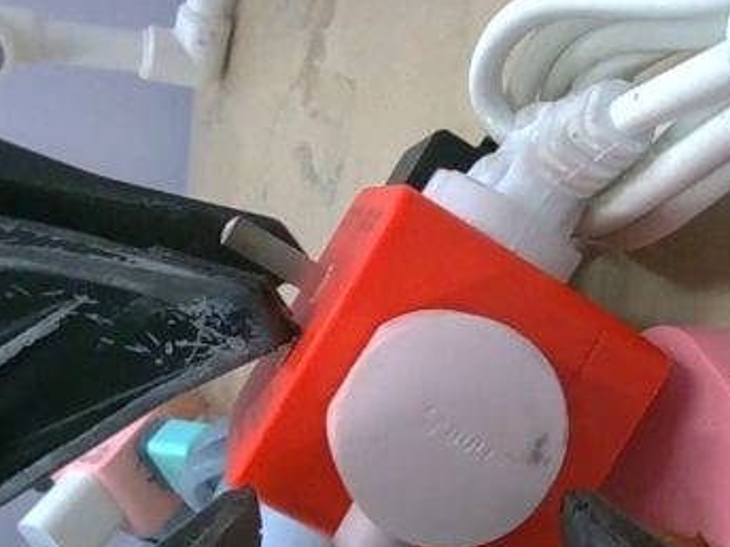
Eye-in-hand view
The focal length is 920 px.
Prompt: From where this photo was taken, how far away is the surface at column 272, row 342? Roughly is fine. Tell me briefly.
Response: About 16 centimetres from the camera.

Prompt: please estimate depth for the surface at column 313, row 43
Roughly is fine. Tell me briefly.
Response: Roughly 45 centimetres.

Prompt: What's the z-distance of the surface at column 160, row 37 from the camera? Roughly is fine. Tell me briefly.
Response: That's 58 centimetres.

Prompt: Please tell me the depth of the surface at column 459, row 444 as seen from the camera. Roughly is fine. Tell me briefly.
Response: Roughly 14 centimetres.

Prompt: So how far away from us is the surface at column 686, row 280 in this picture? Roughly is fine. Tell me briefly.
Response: That's 20 centimetres.

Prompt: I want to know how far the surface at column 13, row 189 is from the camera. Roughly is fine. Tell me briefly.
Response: The camera is 18 centimetres from the surface at column 13, row 189.

